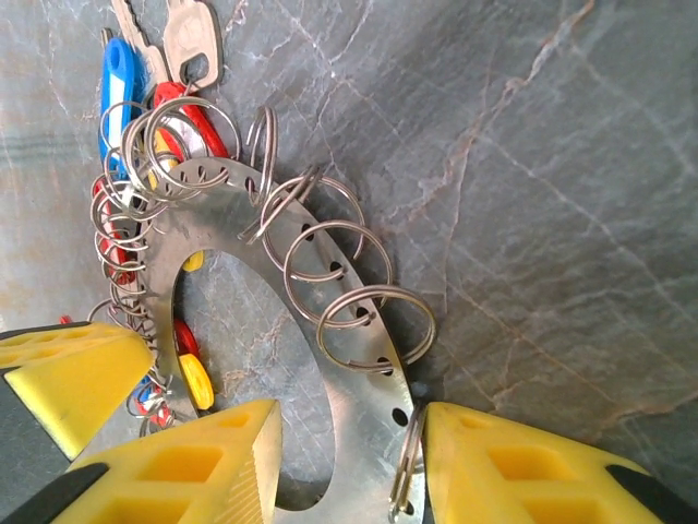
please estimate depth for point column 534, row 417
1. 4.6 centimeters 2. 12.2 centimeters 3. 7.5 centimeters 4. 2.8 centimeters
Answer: 3
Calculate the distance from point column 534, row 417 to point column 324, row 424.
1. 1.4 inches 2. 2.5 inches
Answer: 2
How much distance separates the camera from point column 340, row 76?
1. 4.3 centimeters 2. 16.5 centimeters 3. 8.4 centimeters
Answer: 3
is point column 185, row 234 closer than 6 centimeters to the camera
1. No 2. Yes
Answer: 1
